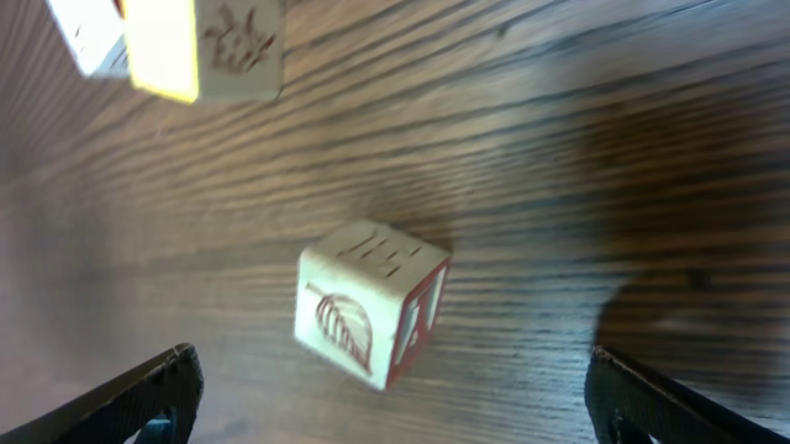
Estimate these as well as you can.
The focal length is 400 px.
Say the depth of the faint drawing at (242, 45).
10.9 cm
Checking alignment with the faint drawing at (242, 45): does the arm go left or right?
left
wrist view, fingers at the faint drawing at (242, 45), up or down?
up
